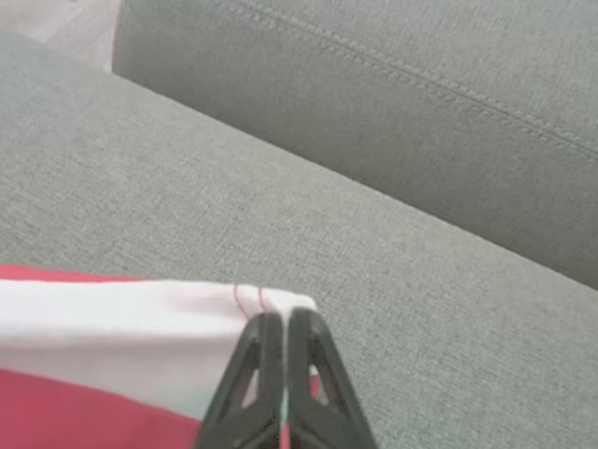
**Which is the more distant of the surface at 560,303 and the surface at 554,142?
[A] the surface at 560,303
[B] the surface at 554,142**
B

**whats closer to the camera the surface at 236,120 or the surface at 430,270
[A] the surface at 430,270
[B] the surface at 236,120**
A

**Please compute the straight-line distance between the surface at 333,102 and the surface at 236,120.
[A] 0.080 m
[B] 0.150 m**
A

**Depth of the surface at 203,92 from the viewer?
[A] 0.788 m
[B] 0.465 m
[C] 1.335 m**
B

